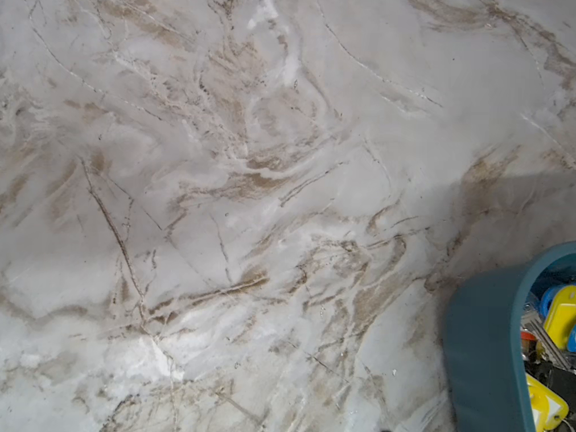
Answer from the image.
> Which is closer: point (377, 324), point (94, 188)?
point (94, 188)
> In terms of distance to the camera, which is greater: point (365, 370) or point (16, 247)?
point (365, 370)
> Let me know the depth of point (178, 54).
roughly 0.259 m
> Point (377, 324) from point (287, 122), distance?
roughly 0.140 m
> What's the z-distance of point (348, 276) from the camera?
roughly 0.269 m
